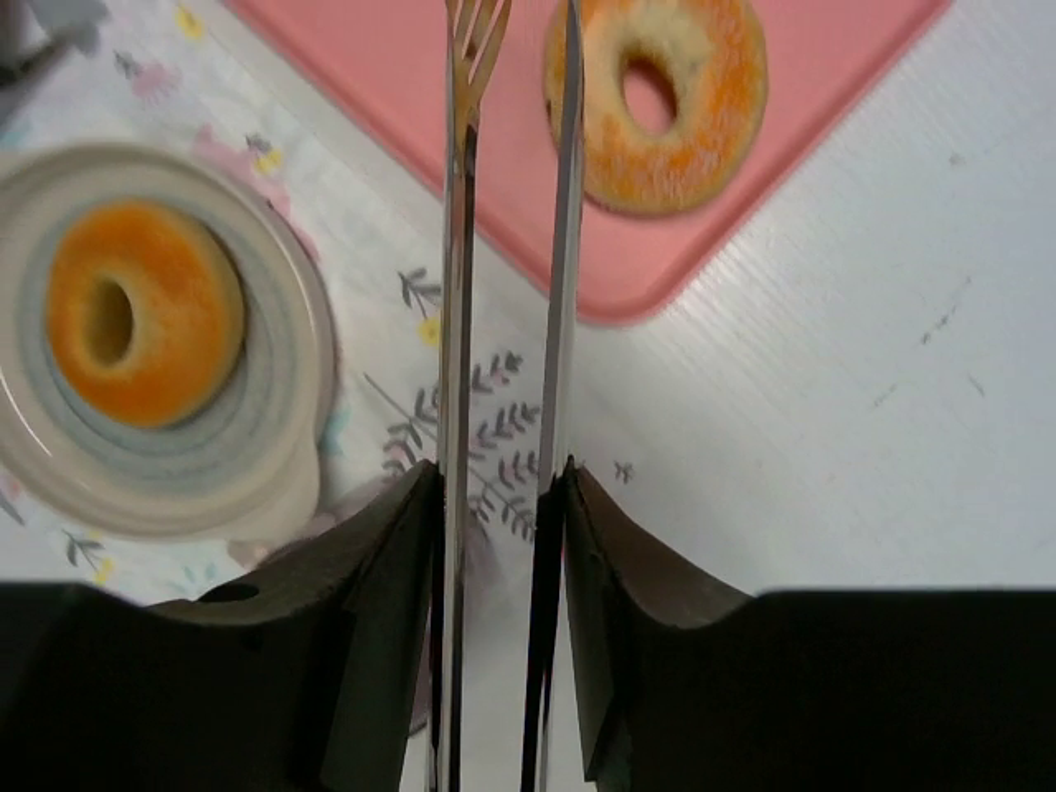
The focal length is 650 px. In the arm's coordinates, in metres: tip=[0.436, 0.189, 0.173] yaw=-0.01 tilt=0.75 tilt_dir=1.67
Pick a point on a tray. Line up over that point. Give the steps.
Tray: at (372, 56)
Spot straight below the gripper: (547, 394)
Error right in the image ≈ -0.077 m
Error up in the image ≈ 0.145 m
Image right, in the arm's axes = (cos(yaw), sin(yaw)) = (cos(-0.01), sin(-0.01)) = (1.000, -0.010)
Image up, in the arm's axes = (-sin(yaw), cos(yaw)) = (0.010, 1.000)
Move = error right · image right + error up · image up = -0.077 · (1.000, -0.010) + 0.145 · (0.010, 1.000) = (-0.076, 0.146) m
Target = tip + move = (0.436, 0.189) + (-0.076, 0.146) = (0.360, 0.335) m
Length of the move = √((-0.076)² + 0.146²) = 0.165 m
Lined up before the move (within 0.02 m)? 0.165 ≥ 0.02, so no
